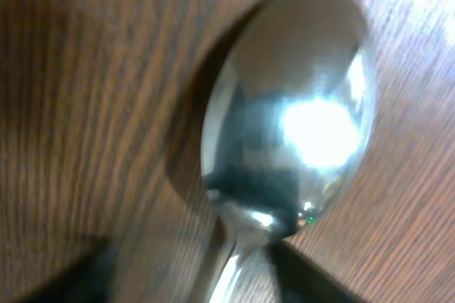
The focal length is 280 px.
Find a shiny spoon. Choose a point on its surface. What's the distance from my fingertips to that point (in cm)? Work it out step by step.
Where the fingertips would meet: pixel (191, 252), depth ~ 9.5 cm
Shiny spoon: pixel (289, 119), depth ~ 6.7 cm
Ahead = object depth - fingertip depth = 6.7 - 9.5 = -2.8 cm
Right of the fingertips ~ 2.4 cm
Down from the fingertips ~ -4.3 cm
Straight-line distance = sqrt(ahead**2 + right**2 + down**2) = sqrt((-2.8)**2 + 2.4**2 + (-4.3)**2) = 5.7 cm
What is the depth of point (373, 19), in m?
0.066
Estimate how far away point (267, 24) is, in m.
0.064
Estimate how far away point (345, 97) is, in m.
0.066
